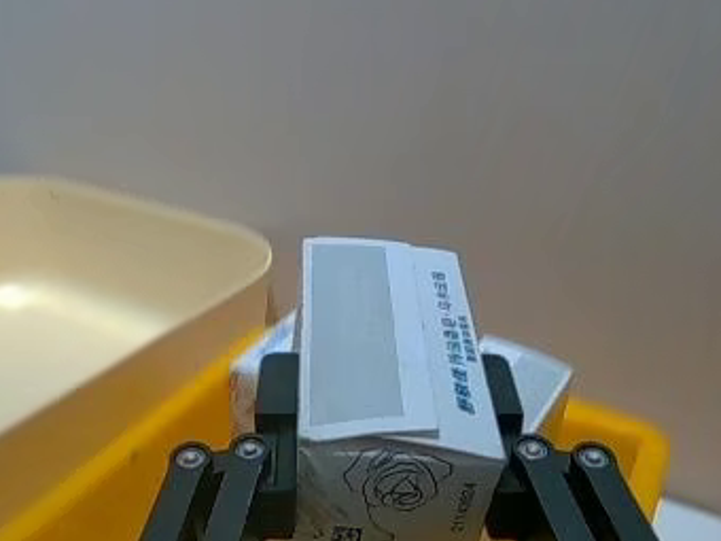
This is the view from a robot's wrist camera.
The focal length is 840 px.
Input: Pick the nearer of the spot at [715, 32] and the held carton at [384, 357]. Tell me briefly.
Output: The held carton at [384, 357] is nearer the lens.
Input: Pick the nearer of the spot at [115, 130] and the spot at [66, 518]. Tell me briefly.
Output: The spot at [66, 518] is nearer the lens.
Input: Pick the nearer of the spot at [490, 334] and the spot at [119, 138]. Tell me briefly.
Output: The spot at [490, 334] is nearer the lens.
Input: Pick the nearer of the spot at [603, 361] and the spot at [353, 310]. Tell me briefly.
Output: The spot at [353, 310] is nearer the lens.
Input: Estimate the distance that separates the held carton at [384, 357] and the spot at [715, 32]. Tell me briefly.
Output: Roughly 234 millimetres.
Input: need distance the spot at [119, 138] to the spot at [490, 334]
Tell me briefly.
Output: About 253 millimetres apart.
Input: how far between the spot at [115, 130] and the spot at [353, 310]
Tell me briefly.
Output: It comes to 377 millimetres.
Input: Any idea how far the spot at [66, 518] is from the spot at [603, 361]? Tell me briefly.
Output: Somewhere around 243 millimetres.
